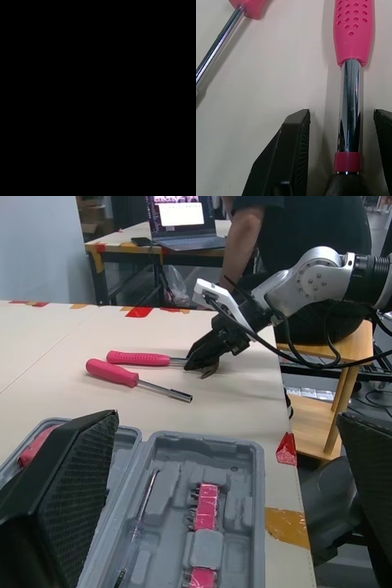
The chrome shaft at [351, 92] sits 0.09 meters from the camera.
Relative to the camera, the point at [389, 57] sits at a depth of 0.10 meters.
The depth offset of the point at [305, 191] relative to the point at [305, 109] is -0.02 meters.
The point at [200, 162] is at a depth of 0.11 meters.
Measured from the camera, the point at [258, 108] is 0.11 meters away.
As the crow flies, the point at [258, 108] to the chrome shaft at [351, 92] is 0.05 meters.
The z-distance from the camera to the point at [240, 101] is 0.11 meters.
